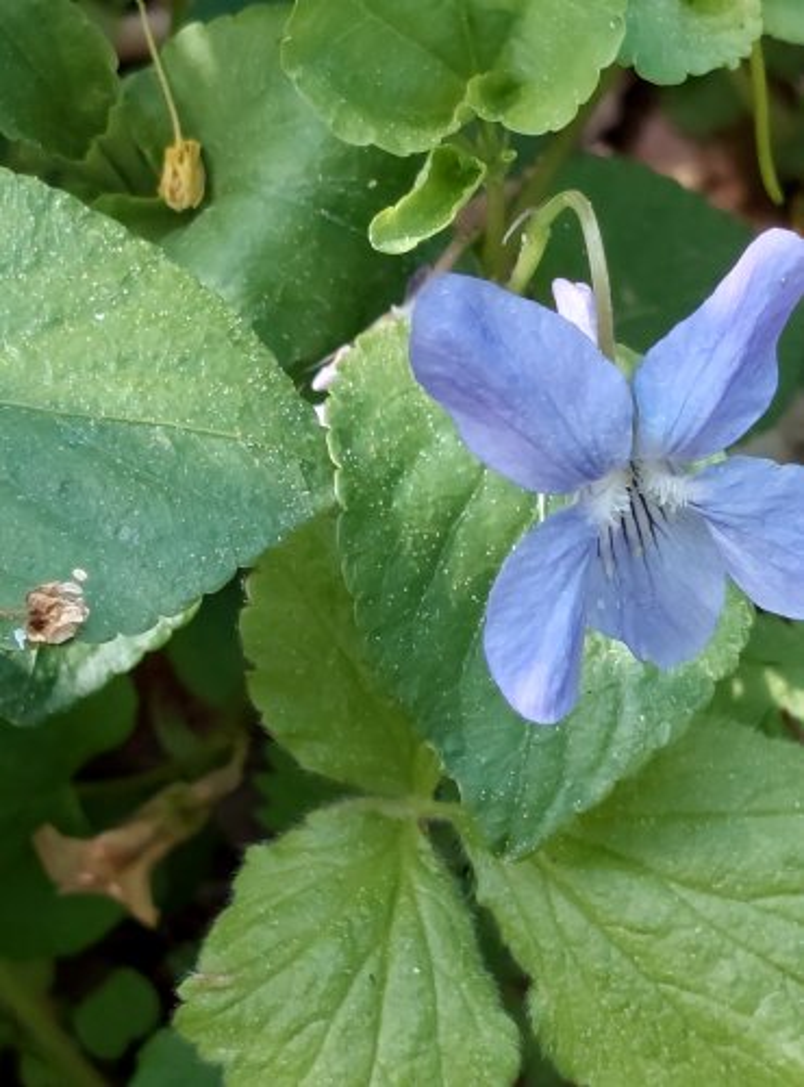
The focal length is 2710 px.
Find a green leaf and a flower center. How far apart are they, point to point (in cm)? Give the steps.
Green leaf: at (444, 596), depth ≈ 16.0 cm
Flower center: at (635, 507), depth ≈ 15.2 cm
Difference across the image ≈ 1.2 cm
Depth difference = 16.0 - 15.2 = 0.8 cm
Distance = √(difference across the image² + depth difference²) = √(1.2² + 0.8²) = 1.4 cm
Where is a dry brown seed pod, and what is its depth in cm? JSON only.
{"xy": [55, 611], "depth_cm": 15.4}
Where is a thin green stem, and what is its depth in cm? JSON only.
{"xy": [594, 255], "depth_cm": 15.3}
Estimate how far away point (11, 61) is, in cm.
18.4
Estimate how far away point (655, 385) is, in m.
0.148
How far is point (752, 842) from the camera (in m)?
0.176
